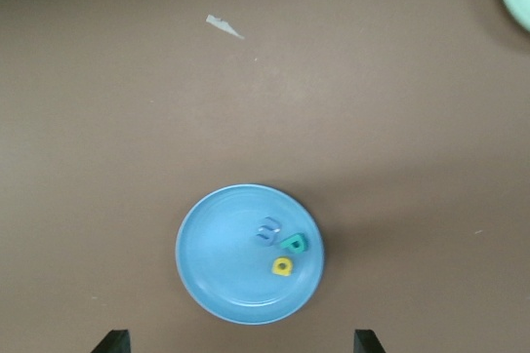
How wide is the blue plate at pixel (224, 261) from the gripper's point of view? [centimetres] roughly 19.8 cm
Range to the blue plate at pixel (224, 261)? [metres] Approximately 0.527 m.
